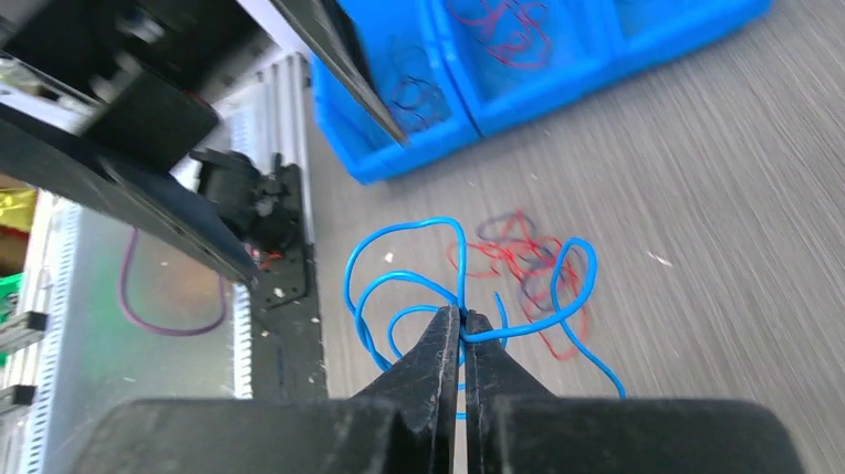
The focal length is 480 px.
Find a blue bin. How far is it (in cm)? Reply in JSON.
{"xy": [525, 46], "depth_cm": 58.0}
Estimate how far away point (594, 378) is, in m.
0.43
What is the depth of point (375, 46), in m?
0.65
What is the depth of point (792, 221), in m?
0.41
